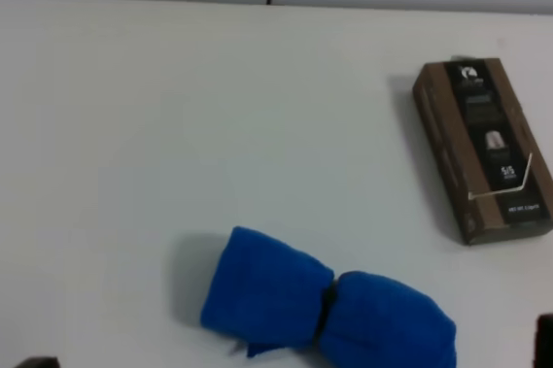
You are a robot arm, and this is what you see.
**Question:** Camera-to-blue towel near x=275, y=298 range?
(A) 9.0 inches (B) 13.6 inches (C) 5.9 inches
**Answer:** B

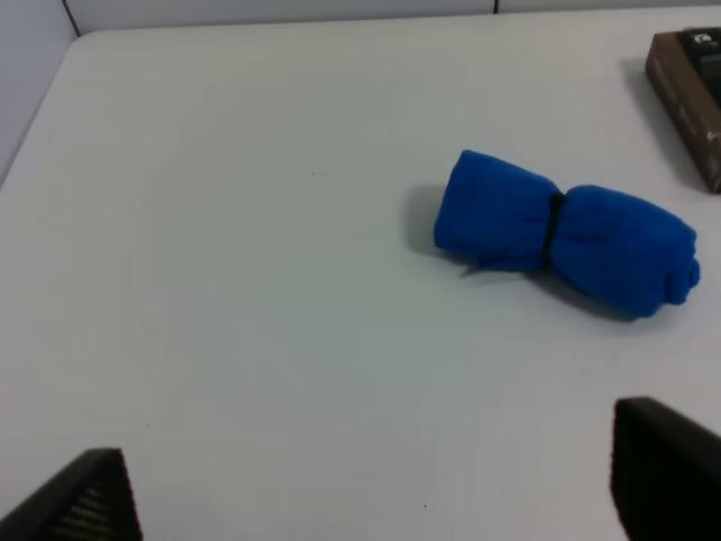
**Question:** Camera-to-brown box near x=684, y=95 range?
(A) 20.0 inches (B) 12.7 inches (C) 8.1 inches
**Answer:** A

